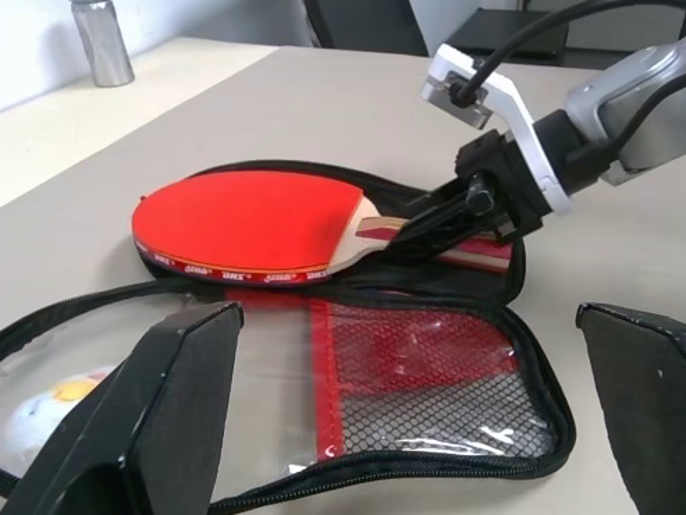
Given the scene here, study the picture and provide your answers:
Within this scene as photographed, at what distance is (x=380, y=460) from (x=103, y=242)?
286 mm

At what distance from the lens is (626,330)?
0.084 m

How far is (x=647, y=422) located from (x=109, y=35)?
863mm

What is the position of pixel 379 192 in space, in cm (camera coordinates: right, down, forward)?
(3.0, -5.1, 43.8)

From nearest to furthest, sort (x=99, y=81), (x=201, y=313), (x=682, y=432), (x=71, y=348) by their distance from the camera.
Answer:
(x=682, y=432), (x=201, y=313), (x=71, y=348), (x=99, y=81)

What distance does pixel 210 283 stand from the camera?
0.348m

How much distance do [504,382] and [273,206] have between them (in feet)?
0.679

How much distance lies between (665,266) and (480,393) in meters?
0.167

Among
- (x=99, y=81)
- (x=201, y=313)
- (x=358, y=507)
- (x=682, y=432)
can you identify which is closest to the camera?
(x=682, y=432)

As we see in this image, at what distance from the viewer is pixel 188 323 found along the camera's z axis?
0.083 meters

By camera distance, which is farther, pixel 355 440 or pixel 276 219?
pixel 276 219

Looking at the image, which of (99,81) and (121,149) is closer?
(121,149)

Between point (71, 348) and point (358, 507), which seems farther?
point (71, 348)

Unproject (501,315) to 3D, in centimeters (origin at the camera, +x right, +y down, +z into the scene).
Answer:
(9.0, 3.3, 30.6)

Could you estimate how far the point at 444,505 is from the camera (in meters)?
0.225

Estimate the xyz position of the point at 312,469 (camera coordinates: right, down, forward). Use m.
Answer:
(-0.013, 0.089, 0.226)

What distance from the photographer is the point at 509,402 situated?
263mm

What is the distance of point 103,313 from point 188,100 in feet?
1.310

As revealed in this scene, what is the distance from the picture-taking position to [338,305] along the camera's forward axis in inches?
13.06

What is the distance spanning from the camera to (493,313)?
30.8 centimetres

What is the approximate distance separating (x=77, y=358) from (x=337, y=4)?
0.810 meters

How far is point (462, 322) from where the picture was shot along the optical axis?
0.308 metres

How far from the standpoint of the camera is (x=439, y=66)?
0.282 m
